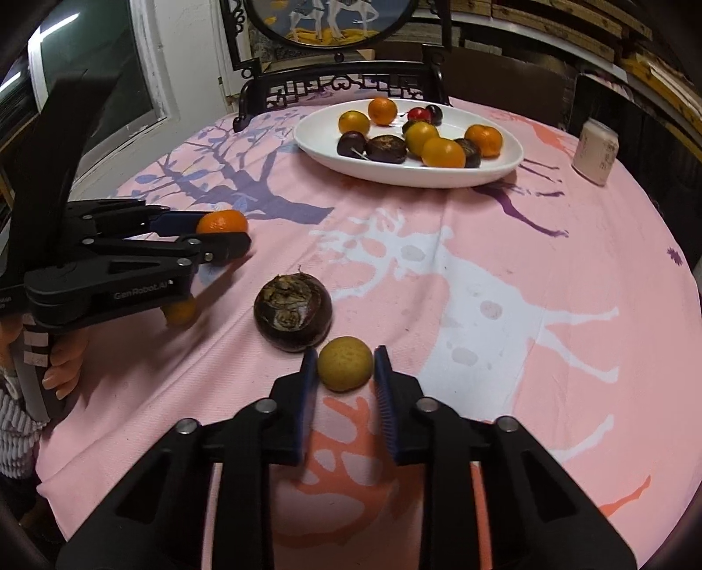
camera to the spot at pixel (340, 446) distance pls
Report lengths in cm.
Approximately 10.4 cm.
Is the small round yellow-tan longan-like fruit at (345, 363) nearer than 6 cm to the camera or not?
No
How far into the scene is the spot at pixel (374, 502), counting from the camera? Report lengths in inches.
3.4 in from the camera.
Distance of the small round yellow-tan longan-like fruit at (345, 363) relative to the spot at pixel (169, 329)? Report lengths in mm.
It comes to 123 mm.
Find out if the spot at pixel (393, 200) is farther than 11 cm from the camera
Yes
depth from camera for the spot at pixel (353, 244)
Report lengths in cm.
It's 18.2 cm away.
